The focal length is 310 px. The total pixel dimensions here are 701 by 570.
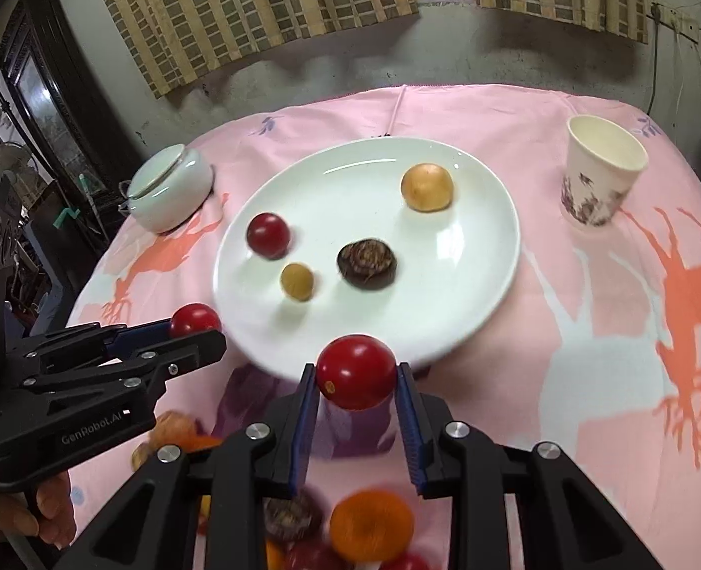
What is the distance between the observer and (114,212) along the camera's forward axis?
1.147 meters

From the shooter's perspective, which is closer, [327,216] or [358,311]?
[358,311]

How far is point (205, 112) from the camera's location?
946 millimetres

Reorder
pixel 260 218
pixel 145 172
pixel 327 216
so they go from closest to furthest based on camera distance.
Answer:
pixel 260 218 → pixel 327 216 → pixel 145 172

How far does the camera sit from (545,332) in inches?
6.98

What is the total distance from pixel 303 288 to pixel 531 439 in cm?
19.0

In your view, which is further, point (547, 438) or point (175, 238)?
point (175, 238)

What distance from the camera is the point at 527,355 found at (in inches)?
6.88

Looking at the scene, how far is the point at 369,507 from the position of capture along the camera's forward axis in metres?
0.127

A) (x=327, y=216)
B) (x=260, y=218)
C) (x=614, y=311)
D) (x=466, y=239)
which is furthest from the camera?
(x=327, y=216)

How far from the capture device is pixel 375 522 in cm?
12.1

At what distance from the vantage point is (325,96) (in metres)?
0.855

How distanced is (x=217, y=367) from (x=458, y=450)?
0.220 metres

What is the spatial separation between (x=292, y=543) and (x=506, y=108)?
1.587ft

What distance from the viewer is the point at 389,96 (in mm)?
390

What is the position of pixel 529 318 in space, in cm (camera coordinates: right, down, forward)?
(12.4, 2.2, 18.7)

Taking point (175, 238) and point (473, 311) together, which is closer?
point (473, 311)

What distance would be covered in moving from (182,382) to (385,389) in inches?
8.38

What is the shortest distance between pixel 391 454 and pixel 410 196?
0.200 m

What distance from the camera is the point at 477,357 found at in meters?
0.186

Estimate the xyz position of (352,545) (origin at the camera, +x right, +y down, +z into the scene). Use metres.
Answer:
(0.000, 0.136, 0.118)

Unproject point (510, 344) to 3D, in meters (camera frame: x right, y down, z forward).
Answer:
(0.106, 0.039, 0.183)

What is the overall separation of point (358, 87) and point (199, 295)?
0.826 metres
